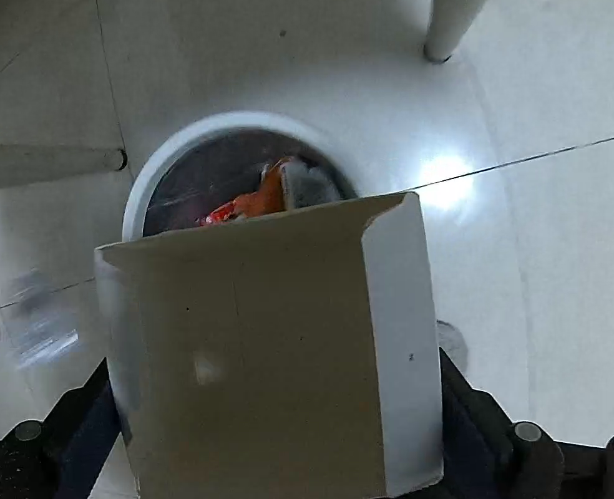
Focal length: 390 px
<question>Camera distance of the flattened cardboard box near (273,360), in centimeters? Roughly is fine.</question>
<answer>It's roughly 9 cm from the lens.</answer>
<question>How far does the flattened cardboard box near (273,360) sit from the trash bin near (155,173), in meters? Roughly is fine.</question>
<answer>They're about 0.28 m apart.</answer>
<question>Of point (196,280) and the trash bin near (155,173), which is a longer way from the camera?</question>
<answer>I'd go with the trash bin near (155,173).</answer>
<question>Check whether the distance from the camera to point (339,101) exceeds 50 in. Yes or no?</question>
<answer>No</answer>
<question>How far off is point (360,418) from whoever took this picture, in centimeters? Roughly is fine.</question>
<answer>Roughly 9 cm.</answer>
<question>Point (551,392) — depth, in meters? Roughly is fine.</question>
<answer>Depth: 0.54 m.</answer>
